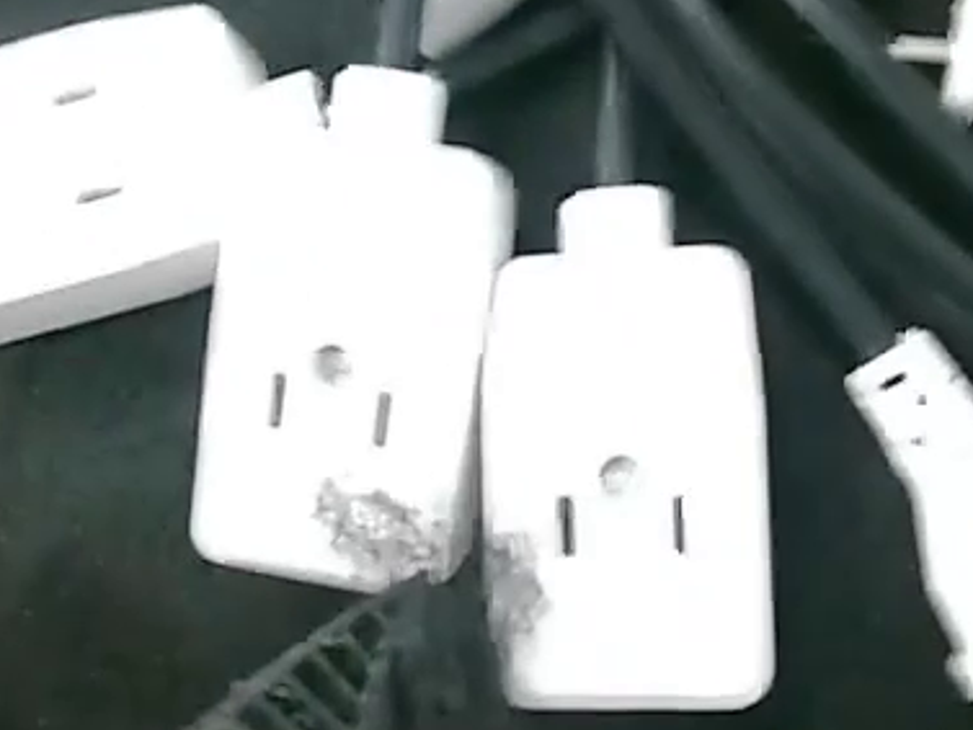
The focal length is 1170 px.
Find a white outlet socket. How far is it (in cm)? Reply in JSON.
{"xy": [618, 478], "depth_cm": 12.3}
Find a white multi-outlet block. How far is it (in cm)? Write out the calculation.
Location: (40, 168)
Edges: (25, 40), (100, 319)
Apparent size = √((100 - 25)² + (319 - 40)²) = 289 px
True size ≈ 3.2 cm
Depth = focal length · true size / apparent size = 1170 · 3.2 / 289 = 13.0 cm
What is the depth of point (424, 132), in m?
0.124
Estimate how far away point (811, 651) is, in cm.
13.8
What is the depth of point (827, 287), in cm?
13.1
